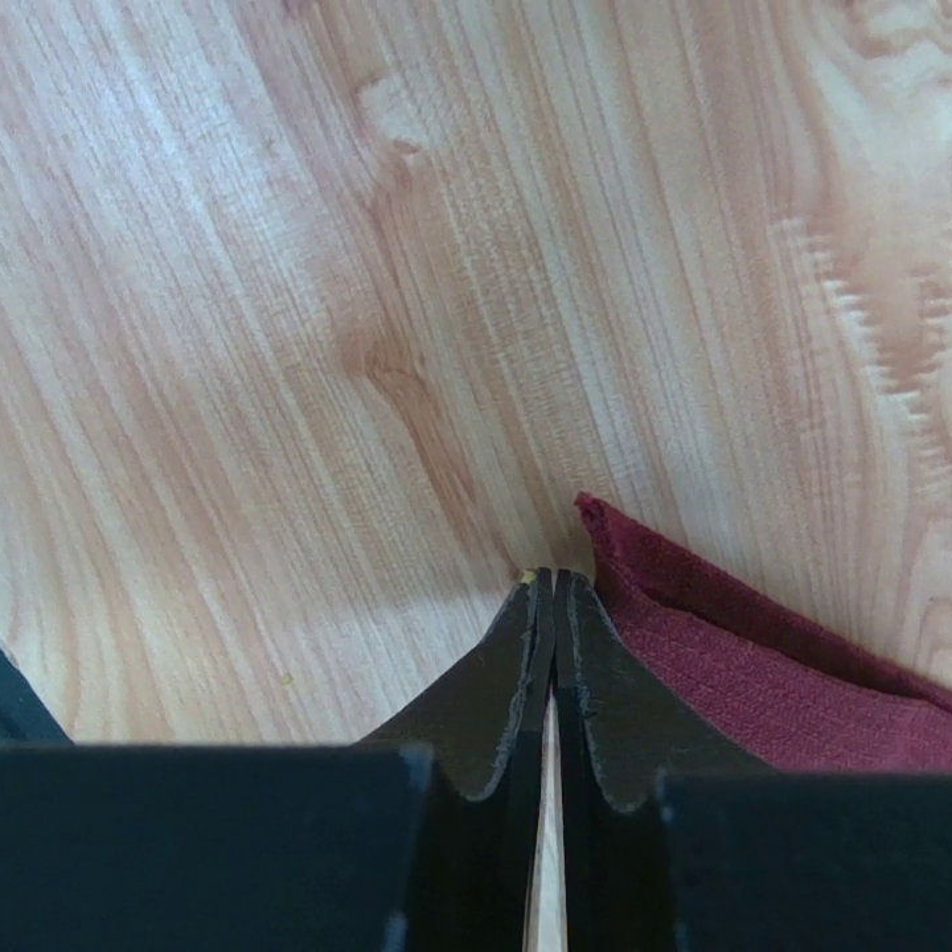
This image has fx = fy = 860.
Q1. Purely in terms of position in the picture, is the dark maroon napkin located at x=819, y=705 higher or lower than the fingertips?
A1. lower

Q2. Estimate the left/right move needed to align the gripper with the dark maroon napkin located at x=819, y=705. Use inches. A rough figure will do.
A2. 2 right

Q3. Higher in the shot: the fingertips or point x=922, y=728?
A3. the fingertips

